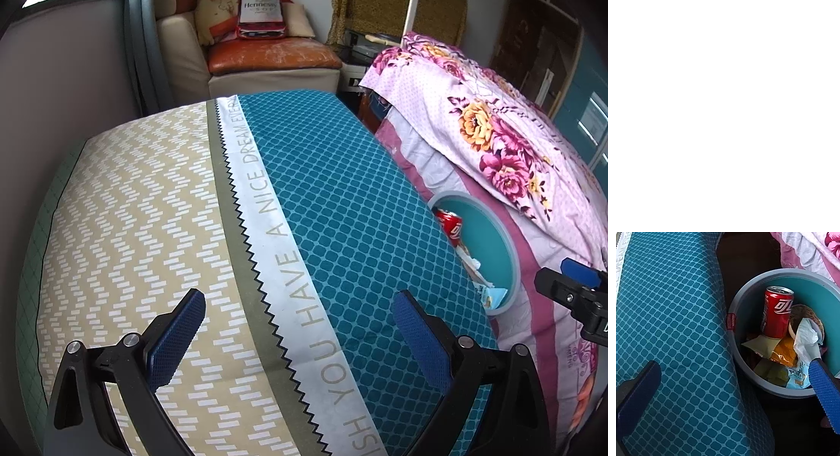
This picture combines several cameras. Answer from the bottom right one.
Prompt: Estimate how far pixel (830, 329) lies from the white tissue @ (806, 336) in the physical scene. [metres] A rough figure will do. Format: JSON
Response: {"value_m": 0.08}

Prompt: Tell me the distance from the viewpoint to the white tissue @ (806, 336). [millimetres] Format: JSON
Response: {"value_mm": 325}

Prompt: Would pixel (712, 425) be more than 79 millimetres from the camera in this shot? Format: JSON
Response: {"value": true}

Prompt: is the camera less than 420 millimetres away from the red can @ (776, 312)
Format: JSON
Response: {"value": true}

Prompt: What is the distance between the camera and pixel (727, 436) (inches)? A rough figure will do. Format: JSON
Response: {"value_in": 7}

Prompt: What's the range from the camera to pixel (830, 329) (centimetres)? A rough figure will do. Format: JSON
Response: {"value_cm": 35}

